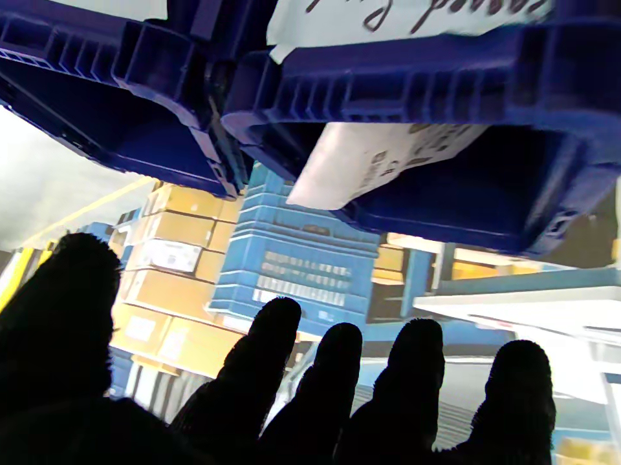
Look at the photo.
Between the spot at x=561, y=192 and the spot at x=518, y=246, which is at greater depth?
The spot at x=518, y=246.

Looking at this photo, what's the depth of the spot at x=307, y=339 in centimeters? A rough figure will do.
Around 42 cm.

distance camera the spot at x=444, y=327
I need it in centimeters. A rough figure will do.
Around 42 cm.

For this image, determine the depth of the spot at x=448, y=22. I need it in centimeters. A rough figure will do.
Around 17 cm.

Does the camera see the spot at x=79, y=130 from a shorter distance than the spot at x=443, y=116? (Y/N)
N.

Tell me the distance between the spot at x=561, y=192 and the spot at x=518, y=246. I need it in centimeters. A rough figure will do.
Around 17 cm.

